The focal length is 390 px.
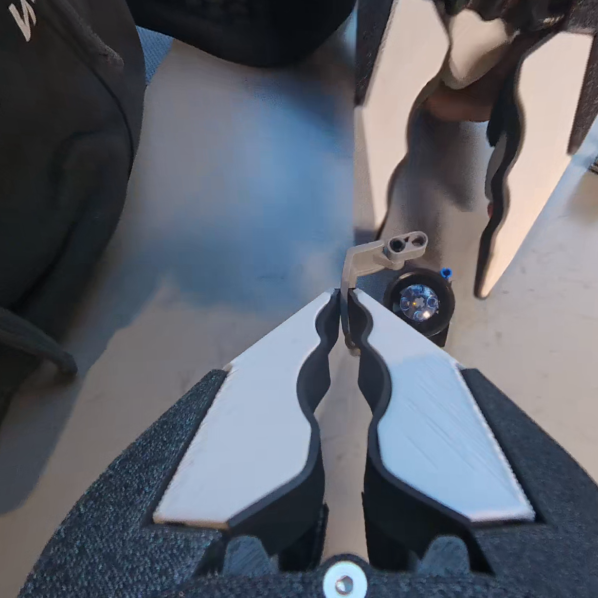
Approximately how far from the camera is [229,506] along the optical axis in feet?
0.211

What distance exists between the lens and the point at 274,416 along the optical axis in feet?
0.268

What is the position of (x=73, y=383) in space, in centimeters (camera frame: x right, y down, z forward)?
(-11.0, 4.5, 21.1)

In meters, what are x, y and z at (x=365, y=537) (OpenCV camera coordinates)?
(0.029, 0.102, 0.154)

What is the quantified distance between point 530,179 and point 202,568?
0.167 meters

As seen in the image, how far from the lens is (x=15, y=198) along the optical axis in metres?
0.198

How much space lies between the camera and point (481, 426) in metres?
0.074

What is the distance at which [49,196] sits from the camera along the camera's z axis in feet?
0.695

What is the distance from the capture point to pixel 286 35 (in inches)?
11.51

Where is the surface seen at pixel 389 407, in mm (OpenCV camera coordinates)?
(20, 24, 81)

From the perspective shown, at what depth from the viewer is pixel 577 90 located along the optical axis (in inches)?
5.64

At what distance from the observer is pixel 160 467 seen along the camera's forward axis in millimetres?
73

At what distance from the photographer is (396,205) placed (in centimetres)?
22.9
